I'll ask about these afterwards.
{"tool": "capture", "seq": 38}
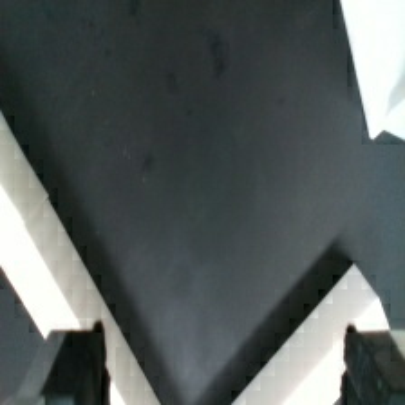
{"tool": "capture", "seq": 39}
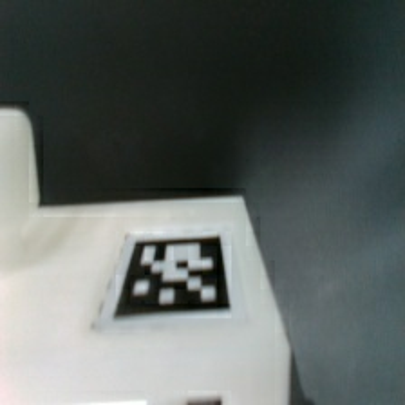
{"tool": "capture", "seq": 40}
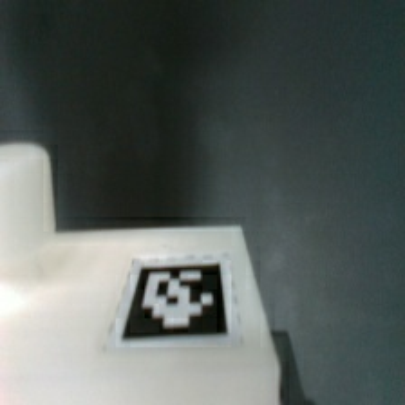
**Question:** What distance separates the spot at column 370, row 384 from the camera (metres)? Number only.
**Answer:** 0.170

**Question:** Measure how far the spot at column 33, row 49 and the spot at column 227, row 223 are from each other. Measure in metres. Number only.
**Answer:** 0.092

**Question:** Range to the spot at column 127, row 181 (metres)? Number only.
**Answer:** 0.131

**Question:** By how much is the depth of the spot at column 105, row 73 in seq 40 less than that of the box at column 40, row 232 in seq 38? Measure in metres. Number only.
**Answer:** 0.057

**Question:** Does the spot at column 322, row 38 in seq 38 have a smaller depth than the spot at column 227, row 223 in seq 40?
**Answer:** No

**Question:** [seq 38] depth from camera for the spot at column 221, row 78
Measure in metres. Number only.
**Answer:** 0.183

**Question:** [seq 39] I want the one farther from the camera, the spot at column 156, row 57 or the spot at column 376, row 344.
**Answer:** spot at column 376, row 344

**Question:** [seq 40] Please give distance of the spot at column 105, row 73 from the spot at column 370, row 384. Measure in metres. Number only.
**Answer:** 0.174

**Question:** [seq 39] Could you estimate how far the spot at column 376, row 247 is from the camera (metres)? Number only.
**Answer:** 0.111

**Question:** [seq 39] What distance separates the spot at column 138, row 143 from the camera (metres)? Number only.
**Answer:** 0.099

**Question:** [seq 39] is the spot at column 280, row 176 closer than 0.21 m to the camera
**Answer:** Yes

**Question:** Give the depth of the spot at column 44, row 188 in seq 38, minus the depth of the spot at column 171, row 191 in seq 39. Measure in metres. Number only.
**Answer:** 0.087

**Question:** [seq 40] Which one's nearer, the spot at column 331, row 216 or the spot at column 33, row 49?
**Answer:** spot at column 33, row 49

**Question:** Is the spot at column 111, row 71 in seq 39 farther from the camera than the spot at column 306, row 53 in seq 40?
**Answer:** No

